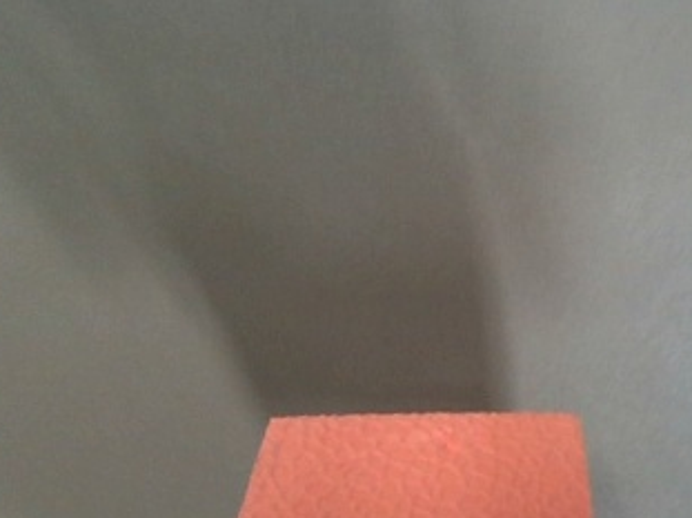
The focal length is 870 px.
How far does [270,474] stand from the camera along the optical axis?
151 millimetres

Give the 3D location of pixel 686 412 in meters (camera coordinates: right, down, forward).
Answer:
(0.089, 0.040, 0.215)

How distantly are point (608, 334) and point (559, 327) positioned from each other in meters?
0.013

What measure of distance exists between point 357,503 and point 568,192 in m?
0.102

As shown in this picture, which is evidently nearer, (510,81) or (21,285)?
(510,81)

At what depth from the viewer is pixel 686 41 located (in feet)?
0.631

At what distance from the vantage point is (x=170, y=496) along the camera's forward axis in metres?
0.256

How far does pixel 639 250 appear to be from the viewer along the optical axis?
0.679ft

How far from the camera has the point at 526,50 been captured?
0.660ft

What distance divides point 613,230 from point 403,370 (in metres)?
0.066

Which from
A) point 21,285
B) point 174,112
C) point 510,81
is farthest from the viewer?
point 21,285

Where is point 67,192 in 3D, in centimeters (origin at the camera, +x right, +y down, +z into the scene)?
(-7.0, -1.6, 23.6)

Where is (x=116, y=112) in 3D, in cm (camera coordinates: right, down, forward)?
(-5.5, -3.5, 22.7)

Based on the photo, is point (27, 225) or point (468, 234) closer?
point (468, 234)

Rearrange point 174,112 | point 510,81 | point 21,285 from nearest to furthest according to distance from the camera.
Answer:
point 510,81, point 174,112, point 21,285

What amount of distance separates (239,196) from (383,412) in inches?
2.68

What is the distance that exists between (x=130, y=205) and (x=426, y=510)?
0.424ft

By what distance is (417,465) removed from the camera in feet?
0.481

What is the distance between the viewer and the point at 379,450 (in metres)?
0.152

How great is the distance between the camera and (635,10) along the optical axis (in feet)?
0.634

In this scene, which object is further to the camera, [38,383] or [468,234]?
[38,383]

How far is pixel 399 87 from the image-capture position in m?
0.210

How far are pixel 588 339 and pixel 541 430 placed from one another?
0.229ft
